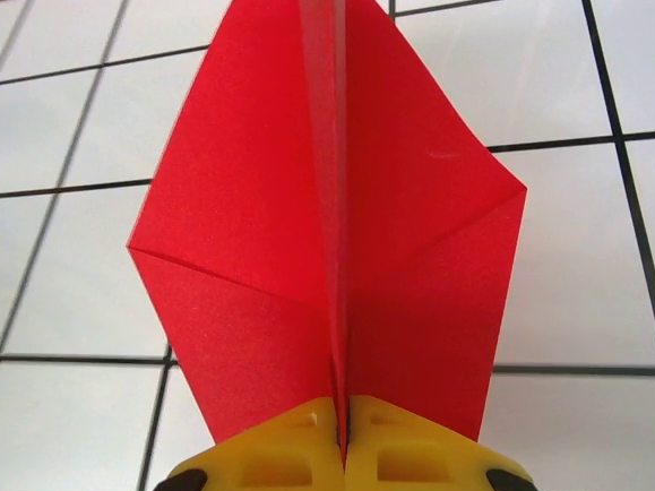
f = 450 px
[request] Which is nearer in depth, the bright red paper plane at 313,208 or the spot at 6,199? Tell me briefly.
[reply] Pretty sure it's the bright red paper plane at 313,208.
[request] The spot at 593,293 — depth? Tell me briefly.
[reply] The spot at 593,293 sits about 16.8 cm away.
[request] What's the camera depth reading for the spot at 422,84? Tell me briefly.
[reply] That's 9.4 cm.
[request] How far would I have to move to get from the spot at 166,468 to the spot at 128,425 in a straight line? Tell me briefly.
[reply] 2.7 cm
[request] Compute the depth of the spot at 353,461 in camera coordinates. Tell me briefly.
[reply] 6.5 cm, roughly.
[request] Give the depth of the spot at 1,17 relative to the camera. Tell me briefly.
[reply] About 37.4 cm.
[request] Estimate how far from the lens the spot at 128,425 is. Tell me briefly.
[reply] Roughly 19.3 cm from the viewpoint.
